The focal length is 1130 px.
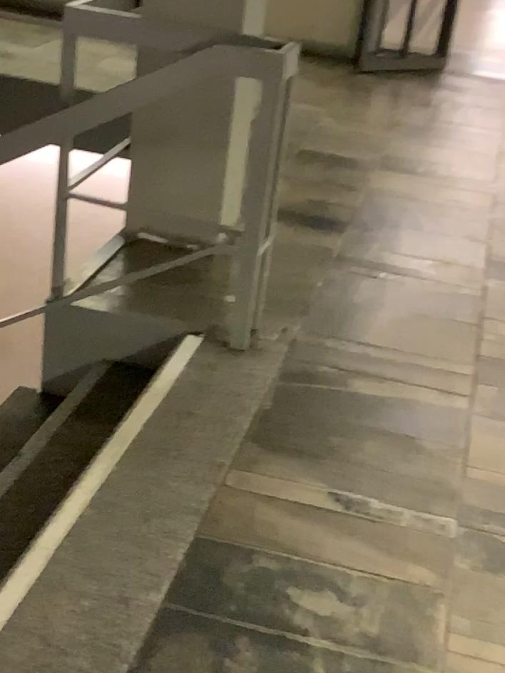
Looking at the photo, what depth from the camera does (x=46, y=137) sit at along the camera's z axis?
3.50 m

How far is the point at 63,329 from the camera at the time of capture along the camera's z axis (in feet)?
12.4

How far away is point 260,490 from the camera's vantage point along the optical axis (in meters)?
2.77

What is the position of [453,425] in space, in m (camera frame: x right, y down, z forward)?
(0.57, 0.25, 3.21)

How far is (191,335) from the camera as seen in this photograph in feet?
11.7

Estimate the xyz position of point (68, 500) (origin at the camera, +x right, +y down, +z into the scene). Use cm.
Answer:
(-44, 39, 267)

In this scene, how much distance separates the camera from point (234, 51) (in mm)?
3347

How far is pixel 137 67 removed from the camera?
3439 mm

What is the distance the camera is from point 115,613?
227 centimetres

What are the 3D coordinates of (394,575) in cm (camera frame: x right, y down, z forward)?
(32, 54, 251)

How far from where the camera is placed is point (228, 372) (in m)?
3.36

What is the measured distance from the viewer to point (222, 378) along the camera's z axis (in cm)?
332
